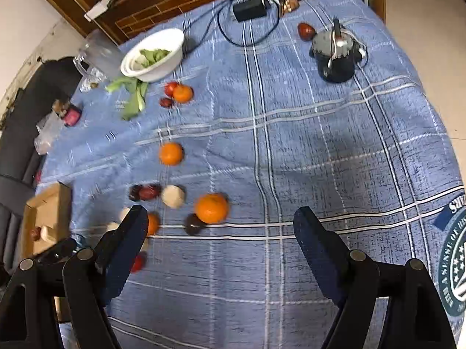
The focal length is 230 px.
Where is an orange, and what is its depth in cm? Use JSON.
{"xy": [212, 208], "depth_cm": 23.9}
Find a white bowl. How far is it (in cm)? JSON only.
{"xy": [169, 39], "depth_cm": 44.5}
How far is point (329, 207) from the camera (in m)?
0.205
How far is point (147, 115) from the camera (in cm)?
41.1
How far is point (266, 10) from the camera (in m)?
0.418
